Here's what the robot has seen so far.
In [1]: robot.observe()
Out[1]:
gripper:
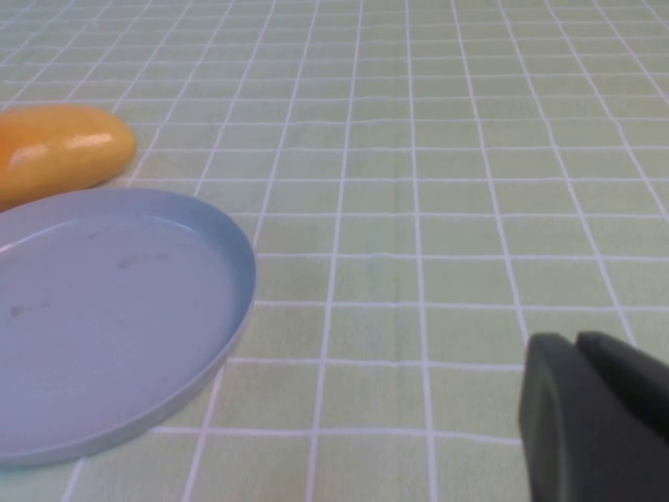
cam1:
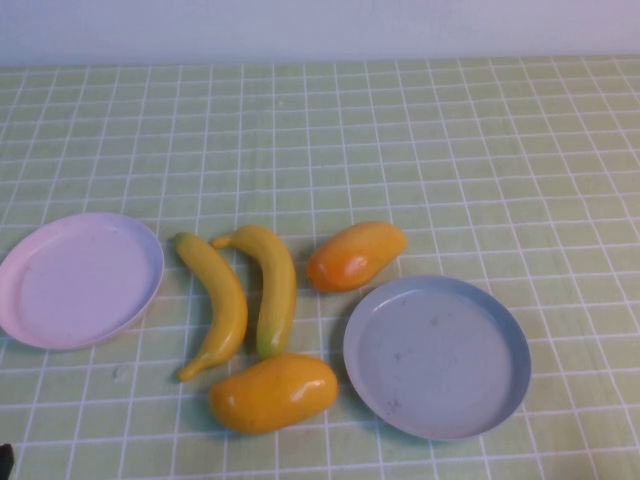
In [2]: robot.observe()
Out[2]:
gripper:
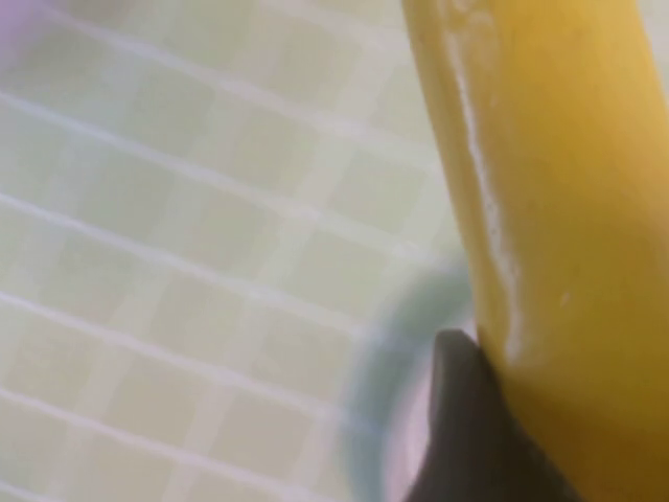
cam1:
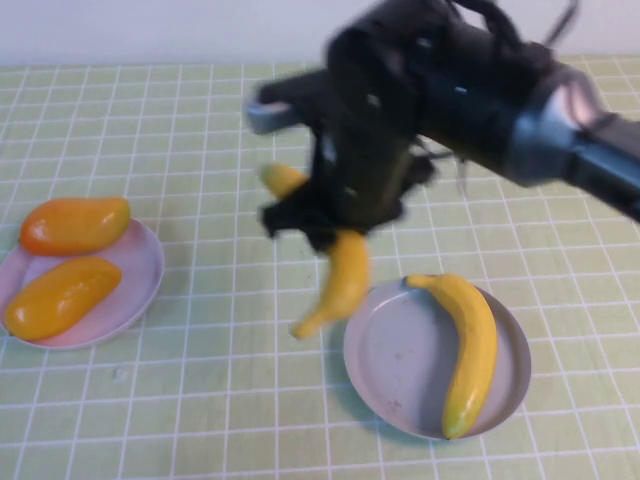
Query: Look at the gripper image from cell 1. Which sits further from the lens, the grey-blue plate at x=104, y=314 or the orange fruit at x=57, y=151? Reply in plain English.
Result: The orange fruit is further away.
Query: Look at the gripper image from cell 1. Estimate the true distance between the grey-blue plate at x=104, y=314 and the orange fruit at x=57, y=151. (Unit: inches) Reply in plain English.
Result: approx 5.0 inches
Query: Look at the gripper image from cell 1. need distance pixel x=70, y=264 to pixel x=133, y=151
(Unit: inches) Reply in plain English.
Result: My estimate is 4.4 inches.
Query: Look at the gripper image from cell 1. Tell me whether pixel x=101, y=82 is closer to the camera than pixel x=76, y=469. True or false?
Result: false
